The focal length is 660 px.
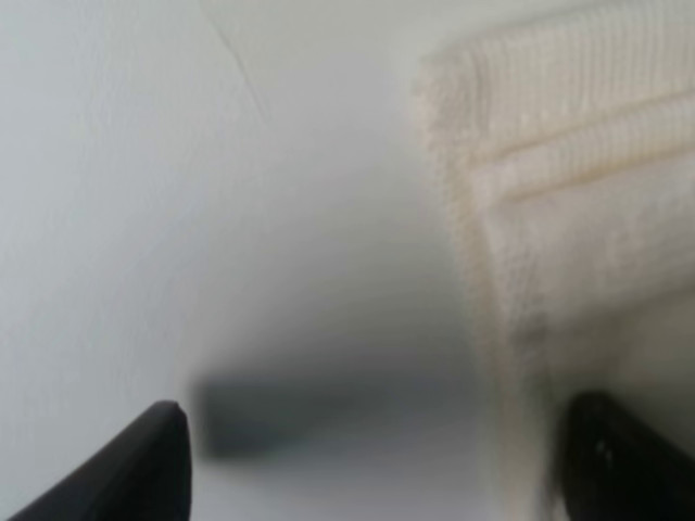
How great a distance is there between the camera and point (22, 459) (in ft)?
0.40

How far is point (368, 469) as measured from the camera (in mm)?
119

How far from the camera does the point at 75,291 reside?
4.21 inches

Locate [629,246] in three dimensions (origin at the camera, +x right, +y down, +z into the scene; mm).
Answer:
(44, -2, 103)

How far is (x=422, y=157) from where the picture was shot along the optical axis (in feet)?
0.32

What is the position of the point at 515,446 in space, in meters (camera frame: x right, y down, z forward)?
(0.030, 0.033, 0.116)

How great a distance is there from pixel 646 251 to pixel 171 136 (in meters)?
0.07

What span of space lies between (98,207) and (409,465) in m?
0.07

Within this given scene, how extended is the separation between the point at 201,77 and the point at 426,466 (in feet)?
0.25

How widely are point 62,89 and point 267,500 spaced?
78 millimetres

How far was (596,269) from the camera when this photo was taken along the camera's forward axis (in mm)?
104

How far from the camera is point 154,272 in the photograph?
10.5 centimetres

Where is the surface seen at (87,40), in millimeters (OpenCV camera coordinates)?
(-36, -30, 92)

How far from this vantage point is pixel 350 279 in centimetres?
10.4

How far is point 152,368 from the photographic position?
11.2cm

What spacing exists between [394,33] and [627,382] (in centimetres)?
6.9

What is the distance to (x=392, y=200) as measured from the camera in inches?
3.90
